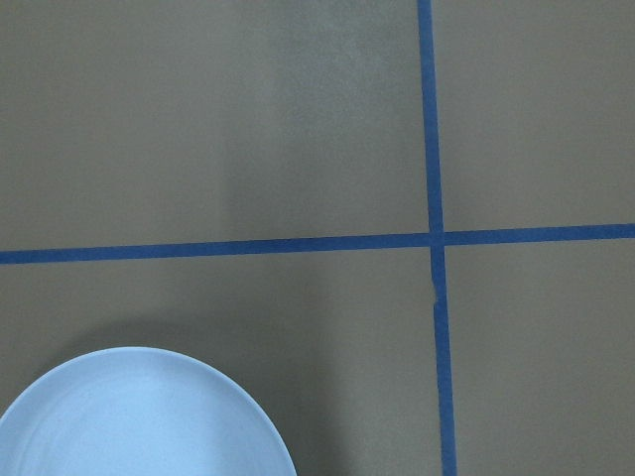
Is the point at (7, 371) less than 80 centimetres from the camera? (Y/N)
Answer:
Y
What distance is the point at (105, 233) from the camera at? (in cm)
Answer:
Estimated at 34.3 centimetres.
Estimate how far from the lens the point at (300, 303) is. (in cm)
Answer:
Approximately 33.2 centimetres.
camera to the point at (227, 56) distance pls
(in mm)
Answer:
Its depth is about 346 millimetres.
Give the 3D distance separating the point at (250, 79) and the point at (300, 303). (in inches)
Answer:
Estimated: 6.8 inches.
